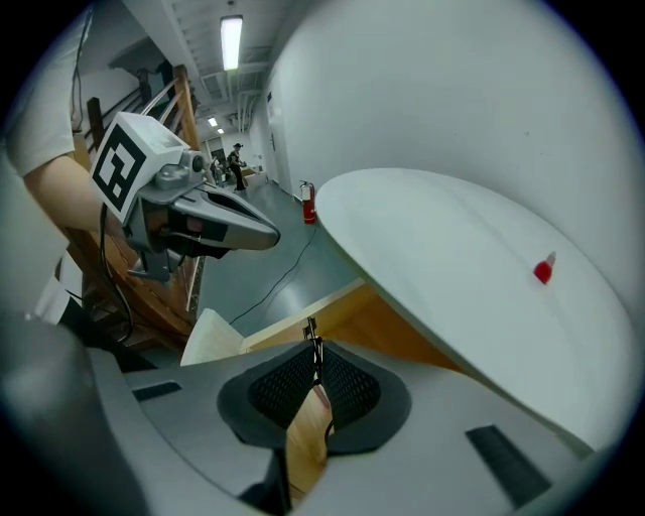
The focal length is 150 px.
(1) The surface at (250,197) — depth? Tell me briefly.
Solution: Roughly 267.3 centimeters from the viewpoint.
(2) Tell me the distance between the camera and the surface at (405,175). Tell me briefly.
Solution: It's about 27.7 centimeters away.
(3) What's the distance from my viewpoint to the surface at (190,249)? Tell me briefly.
Solution: 14.5 centimeters.
(4) Which is nearer in depth, the surface at (227,310) or the surface at (423,256)? Tell me briefly.
Solution: The surface at (423,256) is nearer the lens.
(5) How much is the distance from the surface at (401,271) to the surface at (250,197)? Tell me briefly.
Solution: That's roughly 325.2 centimeters.
(6) Determine whether the surface at (401,271) is positioned at a distance of less than 20 centimeters from the camera. Yes or no?
Solution: yes
